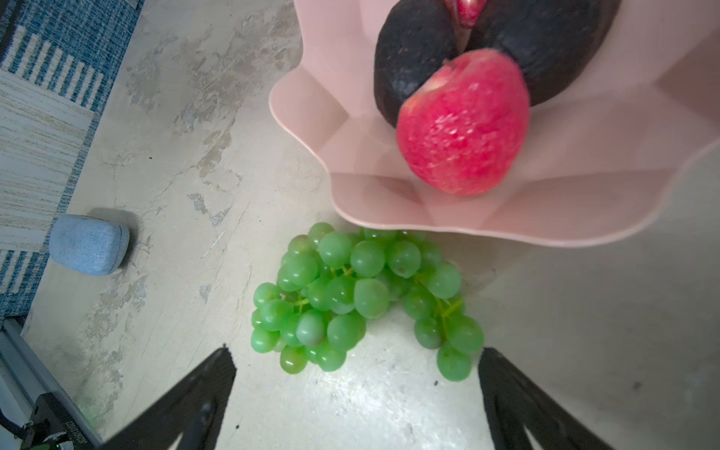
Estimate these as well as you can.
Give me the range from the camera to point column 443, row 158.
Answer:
109 mm
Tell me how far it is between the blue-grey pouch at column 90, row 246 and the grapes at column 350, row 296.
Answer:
344 mm
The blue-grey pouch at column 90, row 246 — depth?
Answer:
290 mm
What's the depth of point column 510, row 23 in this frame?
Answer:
120 mm
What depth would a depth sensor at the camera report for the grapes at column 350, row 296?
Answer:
128 mm
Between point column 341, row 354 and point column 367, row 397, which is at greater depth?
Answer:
Point column 367, row 397
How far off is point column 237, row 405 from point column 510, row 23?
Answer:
302 mm
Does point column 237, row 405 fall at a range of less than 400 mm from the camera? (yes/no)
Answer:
Yes
